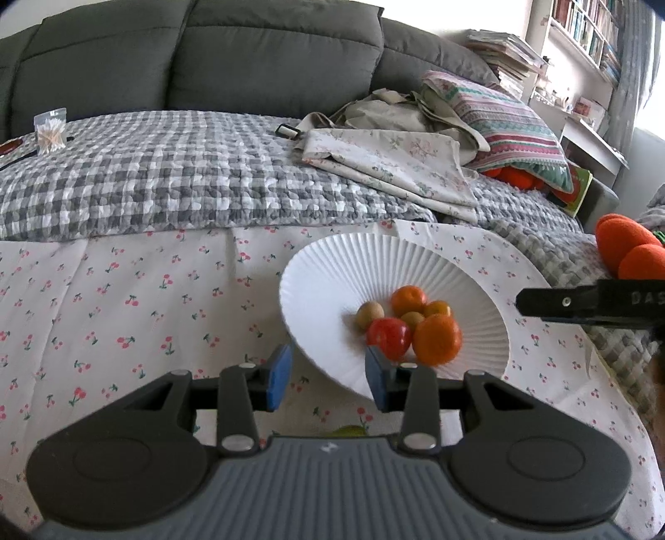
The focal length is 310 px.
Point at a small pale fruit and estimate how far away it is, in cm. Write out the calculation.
Location: (370, 310)
Edges: (356, 323), (380, 305)
Size in the image = sqrt((380 - 356)**2 + (323 - 305)**2) = 30 px
Real size ~ 2.7 cm
Distance = focal length * real size / size in the image = 310 * 2.7 / 30 = 27.9 cm
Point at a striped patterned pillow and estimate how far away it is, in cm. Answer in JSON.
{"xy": [520, 141], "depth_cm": 55.6}
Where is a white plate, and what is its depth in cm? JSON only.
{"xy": [338, 272], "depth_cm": 30.2}
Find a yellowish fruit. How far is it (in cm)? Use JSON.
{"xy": [437, 306], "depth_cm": 27.0}
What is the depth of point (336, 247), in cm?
31.5
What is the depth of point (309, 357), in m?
0.197
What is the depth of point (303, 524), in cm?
4.0
